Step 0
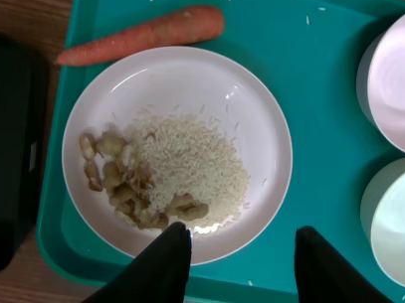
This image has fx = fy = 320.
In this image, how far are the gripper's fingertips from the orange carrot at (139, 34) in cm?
19.0 cm
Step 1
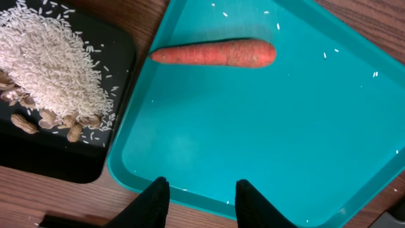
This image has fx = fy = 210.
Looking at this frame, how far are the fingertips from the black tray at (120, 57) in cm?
17.8 cm
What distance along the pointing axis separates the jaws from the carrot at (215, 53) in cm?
13.6 cm
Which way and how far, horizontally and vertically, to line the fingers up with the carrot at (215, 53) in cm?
Right: 1.3 cm, up: 3.7 cm
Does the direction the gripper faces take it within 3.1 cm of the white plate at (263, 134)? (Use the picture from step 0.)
No
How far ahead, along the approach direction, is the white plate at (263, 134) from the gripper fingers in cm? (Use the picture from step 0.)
17.6 cm
